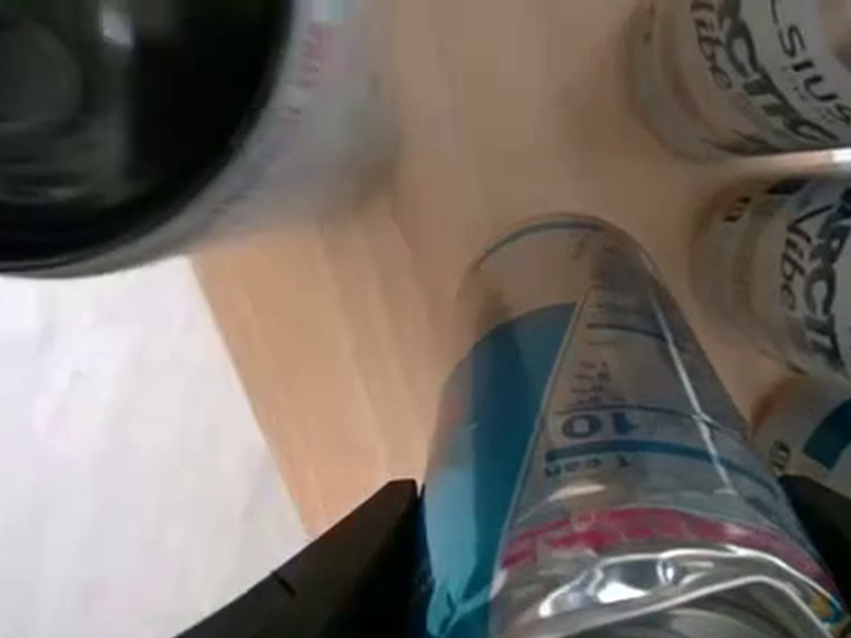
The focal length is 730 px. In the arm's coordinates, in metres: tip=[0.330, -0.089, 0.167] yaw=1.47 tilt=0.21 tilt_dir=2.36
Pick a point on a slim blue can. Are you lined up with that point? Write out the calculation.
Slim blue can: pixel (614, 475)
Where the gripper would land: (601, 525)
Gap right in the picture ≈ -0.005 m
Gap up in the picture ≈ 0.017 m
Picture right, in the arm's axes = (cos(yaw), sin(yaw)) = (cos(1.47), sin(1.47)) = (0.101, 0.995)
Picture up, in the arm's axes = (-sin(yaw), cos(yaw)) = (-0.995, 0.101)
Move = gap right × picture right + gap up × picture up = -0.005 × (0.101, 0.995) + 0.017 × (-0.995, 0.101) = (-0.017, -0.003) m
New position = tip + move = (0.330, -0.089) + (-0.017, -0.003) = (0.313, -0.092) m
Length of the move = √((-0.017)² + (-0.003)²) = 0.017 m
Lined up (within 0.02 m)? 0.017 < 0.02, so yes
